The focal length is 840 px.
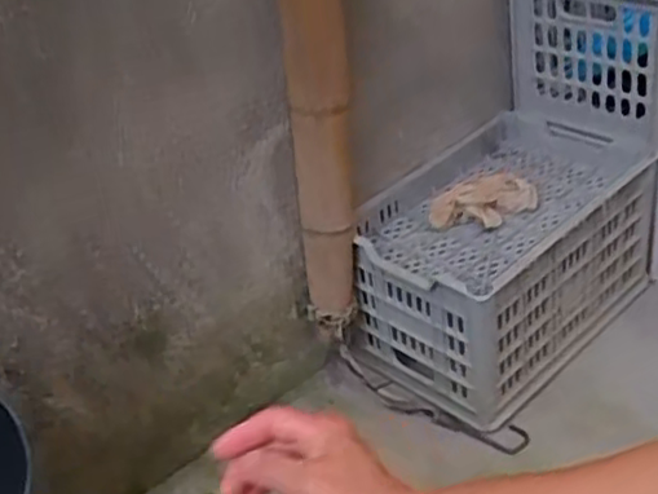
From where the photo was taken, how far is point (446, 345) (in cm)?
120.4

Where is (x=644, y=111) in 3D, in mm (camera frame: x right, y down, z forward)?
(486, -208, 1304)

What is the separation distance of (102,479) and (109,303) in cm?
25.8

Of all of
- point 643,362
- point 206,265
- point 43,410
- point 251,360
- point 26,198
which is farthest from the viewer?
point 643,362

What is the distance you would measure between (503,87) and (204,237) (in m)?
0.622

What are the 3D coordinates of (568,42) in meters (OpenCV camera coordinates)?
(0.390, -0.334, 1.380)

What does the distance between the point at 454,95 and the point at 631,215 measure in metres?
0.335

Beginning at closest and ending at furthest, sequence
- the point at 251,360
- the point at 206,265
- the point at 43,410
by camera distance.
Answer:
the point at 43,410
the point at 206,265
the point at 251,360

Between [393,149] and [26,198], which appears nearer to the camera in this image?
[26,198]

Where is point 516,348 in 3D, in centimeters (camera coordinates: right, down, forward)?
(26.6, 14.4, 119.8)

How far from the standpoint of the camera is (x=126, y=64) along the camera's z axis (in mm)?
939

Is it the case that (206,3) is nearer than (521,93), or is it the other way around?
(206,3)

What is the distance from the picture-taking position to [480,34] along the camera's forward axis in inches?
53.95

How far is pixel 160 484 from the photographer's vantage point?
1.183 meters

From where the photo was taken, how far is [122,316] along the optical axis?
105.0 centimetres

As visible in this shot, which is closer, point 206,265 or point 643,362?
point 206,265

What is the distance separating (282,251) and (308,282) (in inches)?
2.36

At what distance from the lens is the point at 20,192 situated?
91.1 cm

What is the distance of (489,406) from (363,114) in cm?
45.9

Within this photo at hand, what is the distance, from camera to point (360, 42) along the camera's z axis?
1.138 metres

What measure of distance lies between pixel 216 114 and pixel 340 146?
0.174 meters

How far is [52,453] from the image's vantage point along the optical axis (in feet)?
3.440

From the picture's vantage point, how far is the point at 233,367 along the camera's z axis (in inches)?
48.46
